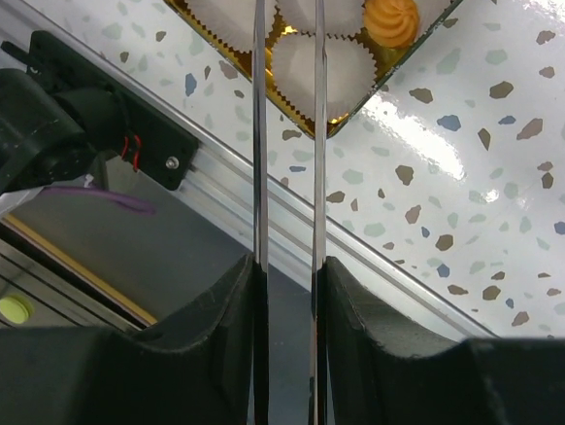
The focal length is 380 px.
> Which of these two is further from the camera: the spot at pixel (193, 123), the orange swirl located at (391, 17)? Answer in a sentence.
For the spot at pixel (193, 123) versus the orange swirl located at (391, 17), the deeper object is the spot at pixel (193, 123).
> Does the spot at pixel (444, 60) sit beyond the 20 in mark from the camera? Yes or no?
No.
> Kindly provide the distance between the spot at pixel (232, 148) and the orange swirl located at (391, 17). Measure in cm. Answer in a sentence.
The orange swirl located at (391, 17) lies at a distance from the spot at pixel (232, 148) of about 19.1 cm.
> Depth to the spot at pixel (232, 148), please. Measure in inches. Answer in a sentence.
Relative to the camera, the spot at pixel (232, 148) sits at a depth of 15.2 in.
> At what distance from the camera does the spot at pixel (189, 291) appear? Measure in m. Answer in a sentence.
From where the picture was taken, the spot at pixel (189, 291) is about 0.495 m away.
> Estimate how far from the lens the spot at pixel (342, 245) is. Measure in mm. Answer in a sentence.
Along the camera's viewing axis, the spot at pixel (342, 245) is 391 mm out.
